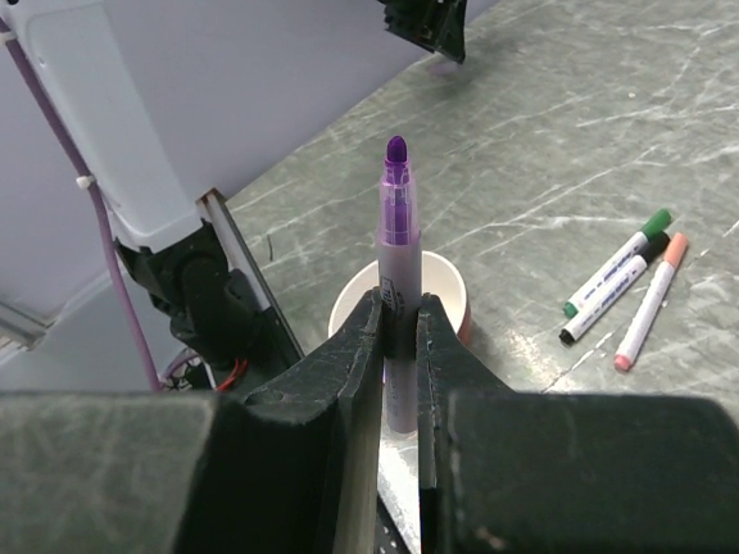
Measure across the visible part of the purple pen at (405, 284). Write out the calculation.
True span ≈ 1.0 cm
Edges: (380, 285), (420, 284)
Apparent span = √((420 − 380)² + (285 − 284)²) = 40 px
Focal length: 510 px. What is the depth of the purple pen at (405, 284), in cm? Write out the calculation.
Depth = focal length × true span / apparent span = 510 × 1.0 / 40 = 12.8 cm
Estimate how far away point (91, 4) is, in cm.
32.3
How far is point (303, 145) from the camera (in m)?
0.73
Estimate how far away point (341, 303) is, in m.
0.42
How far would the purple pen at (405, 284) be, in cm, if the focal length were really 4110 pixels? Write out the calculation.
Depth = focal length × true span / apparent span = 4110 × 1.0 / 40 = 102.8 cm
